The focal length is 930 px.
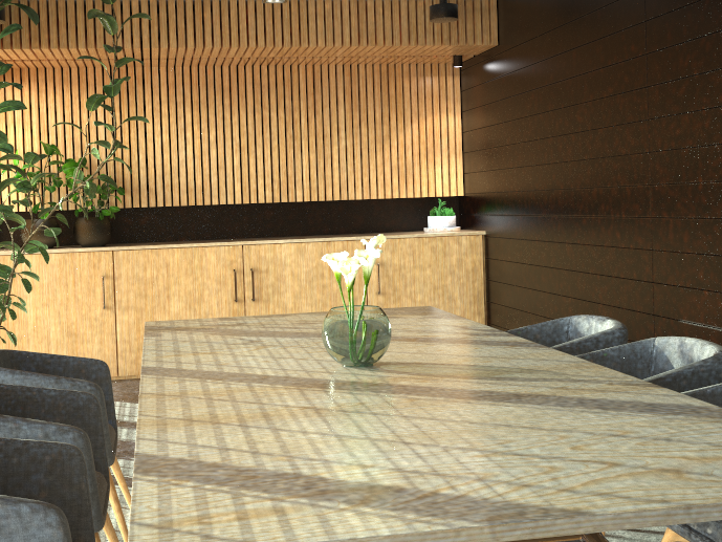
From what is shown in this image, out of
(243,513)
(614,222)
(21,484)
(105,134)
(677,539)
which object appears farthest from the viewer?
(105,134)

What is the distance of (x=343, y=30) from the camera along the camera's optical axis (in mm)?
8525

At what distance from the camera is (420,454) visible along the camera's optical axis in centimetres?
255

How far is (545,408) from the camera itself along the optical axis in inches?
120

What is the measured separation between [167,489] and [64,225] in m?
7.60

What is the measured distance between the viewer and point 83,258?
8657 mm

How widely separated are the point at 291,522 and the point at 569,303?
5971 millimetres

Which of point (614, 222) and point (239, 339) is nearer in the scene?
point (239, 339)

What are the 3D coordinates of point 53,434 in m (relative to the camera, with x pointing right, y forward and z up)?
(-1.12, 3.35, -0.59)

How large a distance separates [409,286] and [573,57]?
2.98 meters

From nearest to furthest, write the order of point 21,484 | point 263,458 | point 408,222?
point 263,458, point 21,484, point 408,222

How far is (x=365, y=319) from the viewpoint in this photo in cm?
381

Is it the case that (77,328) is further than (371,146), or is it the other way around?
(371,146)

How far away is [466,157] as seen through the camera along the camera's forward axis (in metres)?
9.93

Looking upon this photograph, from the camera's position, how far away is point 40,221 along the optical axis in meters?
8.69

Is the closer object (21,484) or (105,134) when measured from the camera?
(21,484)

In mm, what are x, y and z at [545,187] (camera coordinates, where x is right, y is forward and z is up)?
(1572, 8019, 720)

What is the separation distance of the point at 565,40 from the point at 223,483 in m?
6.02

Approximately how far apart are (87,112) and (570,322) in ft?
19.0

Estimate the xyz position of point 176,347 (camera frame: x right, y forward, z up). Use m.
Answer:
(-0.91, 4.57, -0.38)

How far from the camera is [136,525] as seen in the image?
2.03 meters

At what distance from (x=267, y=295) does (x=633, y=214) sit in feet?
12.4

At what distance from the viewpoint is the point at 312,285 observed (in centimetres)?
916
